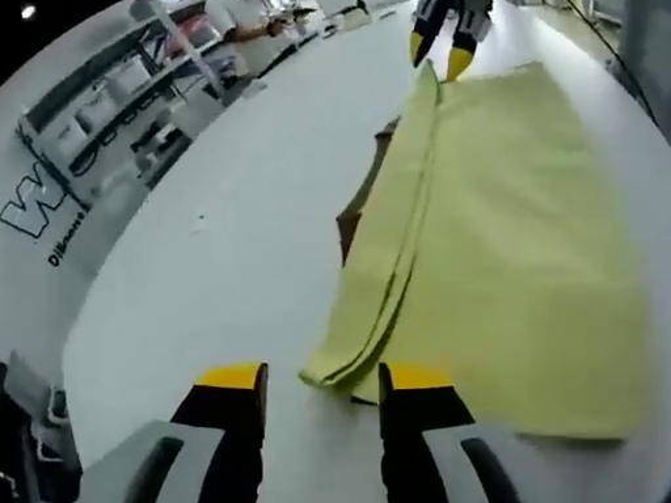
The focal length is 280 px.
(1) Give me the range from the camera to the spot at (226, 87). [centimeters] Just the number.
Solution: 211.5
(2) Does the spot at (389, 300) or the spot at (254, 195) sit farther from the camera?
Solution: spot at (254, 195)
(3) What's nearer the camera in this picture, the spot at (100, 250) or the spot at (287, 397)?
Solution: spot at (287, 397)
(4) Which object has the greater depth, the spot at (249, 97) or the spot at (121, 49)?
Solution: spot at (121, 49)
